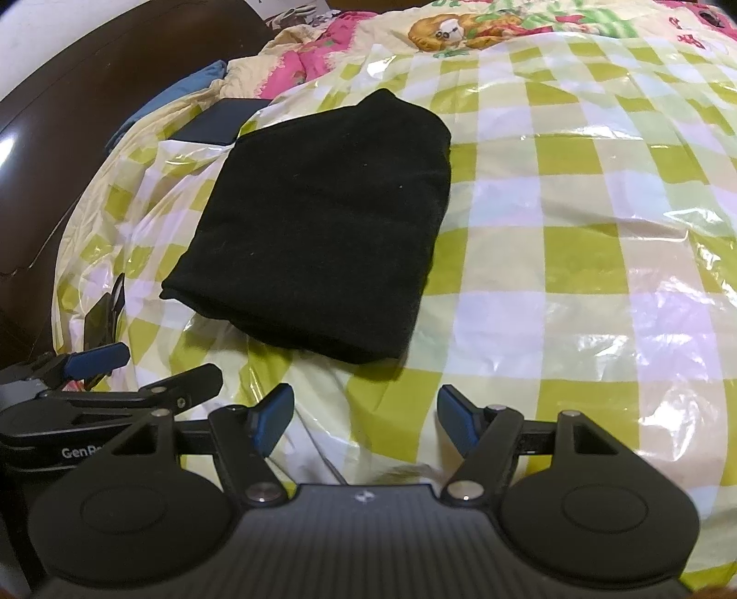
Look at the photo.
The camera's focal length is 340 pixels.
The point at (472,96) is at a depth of 0.325 m.
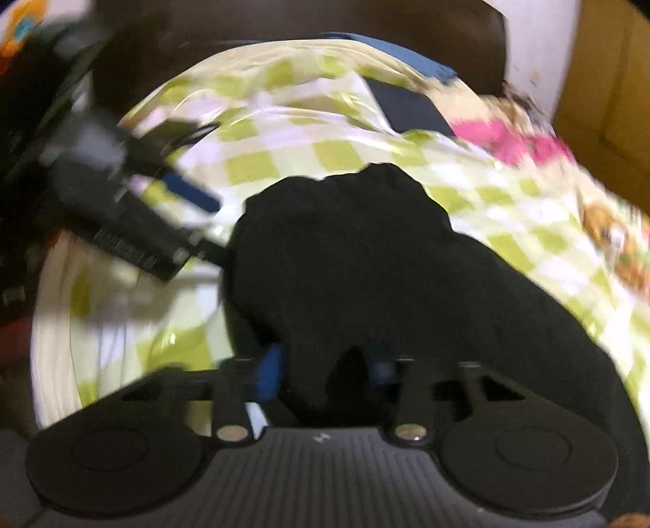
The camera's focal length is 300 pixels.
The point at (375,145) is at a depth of 0.405 m.
